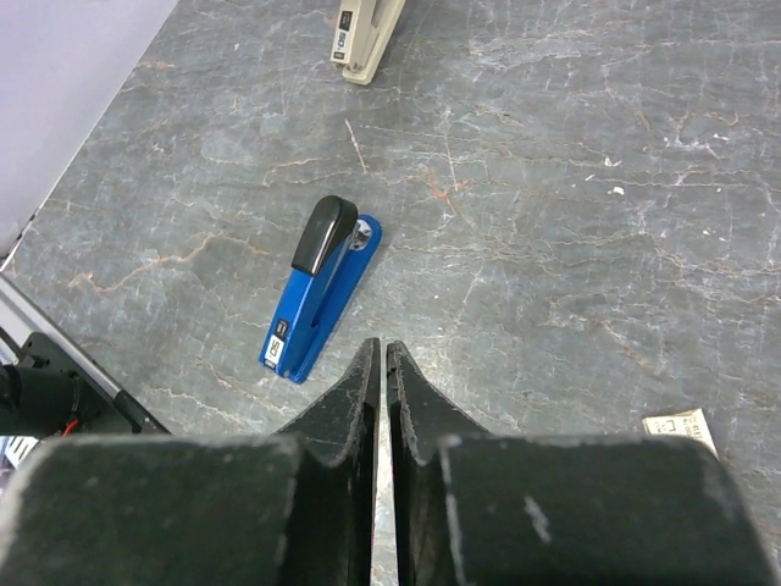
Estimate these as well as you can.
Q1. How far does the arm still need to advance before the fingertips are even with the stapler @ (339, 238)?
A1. The approach-axis offset between the TCP and the stapler @ (339, 238) is 18.5cm.

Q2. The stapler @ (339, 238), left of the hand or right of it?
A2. In the photo, the stapler @ (339, 238) is found to the left of the gripper.

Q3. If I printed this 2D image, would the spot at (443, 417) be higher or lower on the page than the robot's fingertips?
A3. The spot at (443, 417) is lower in the 2D image.

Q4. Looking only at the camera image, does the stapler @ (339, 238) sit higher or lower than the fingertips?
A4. In the camera image, the stapler @ (339, 238) appears higher than the fingertips.

